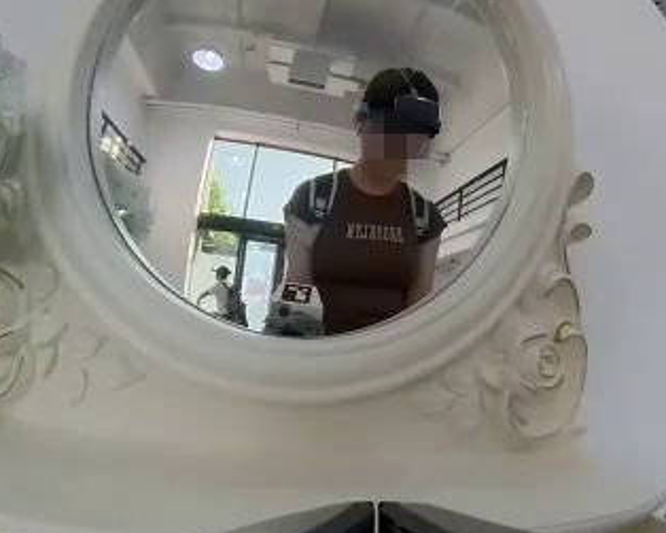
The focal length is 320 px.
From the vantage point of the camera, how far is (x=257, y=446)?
0.740 ft

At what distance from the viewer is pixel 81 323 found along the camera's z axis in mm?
219

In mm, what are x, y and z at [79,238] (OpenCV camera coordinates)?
(-189, -29, 215)

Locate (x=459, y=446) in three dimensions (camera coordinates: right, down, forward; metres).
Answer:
(0.117, 0.165, 0.251)

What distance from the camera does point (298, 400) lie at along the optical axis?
0.228 metres

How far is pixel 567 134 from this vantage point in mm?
303

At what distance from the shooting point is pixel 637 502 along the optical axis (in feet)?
0.475

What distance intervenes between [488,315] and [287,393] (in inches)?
7.25

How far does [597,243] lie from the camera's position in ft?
1.019

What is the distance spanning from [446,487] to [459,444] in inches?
2.73

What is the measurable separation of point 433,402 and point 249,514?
0.180 meters

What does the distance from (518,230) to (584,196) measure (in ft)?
0.374

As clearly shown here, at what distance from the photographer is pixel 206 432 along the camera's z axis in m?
0.223

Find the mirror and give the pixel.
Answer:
(302, 134)

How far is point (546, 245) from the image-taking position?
0.919 ft

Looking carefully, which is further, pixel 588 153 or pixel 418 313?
pixel 588 153

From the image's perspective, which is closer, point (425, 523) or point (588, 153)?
point (425, 523)

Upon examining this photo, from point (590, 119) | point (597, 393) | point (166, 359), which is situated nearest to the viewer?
point (166, 359)
